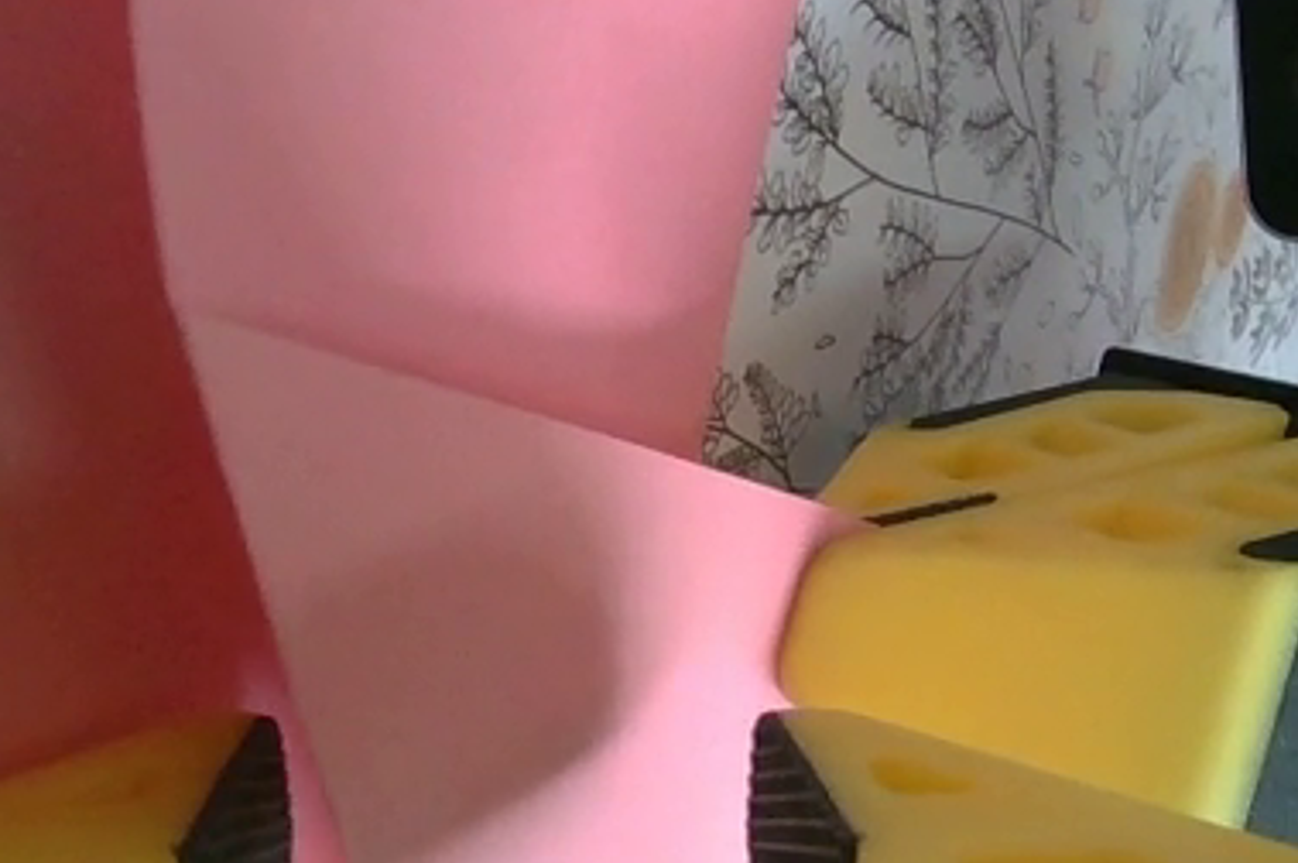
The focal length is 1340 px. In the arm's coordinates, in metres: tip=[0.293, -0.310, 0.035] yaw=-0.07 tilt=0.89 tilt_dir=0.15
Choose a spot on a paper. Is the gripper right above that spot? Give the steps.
Paper: at (518, 590)
Where the gripper would land: (352, 686)
Gap right in the picture ≈ 0.016 m
Gap up in the picture ≈ 0.004 m
Picture right, in the arm's axes = (cos(yaw), sin(yaw)) = (cos(-0.07), sin(-0.07)) = (0.998, -0.070)
Picture up, in the arm's axes = (-sin(yaw), cos(yaw)) = (0.070, 0.998)
Move = gap right · picture right + gap up · picture up = 0.016 · (0.998, -0.070) + 0.004 · (0.070, 0.998) = (0.016, 0.003) m
New position = tip + move = (0.293, -0.310) + (0.016, 0.003) = (0.309, -0.307) m
Distance to move = √(0.016² + 0.003²) = 0.016 m
Lined up (within 0.02 m)? 0.016 < 0.02, so yes
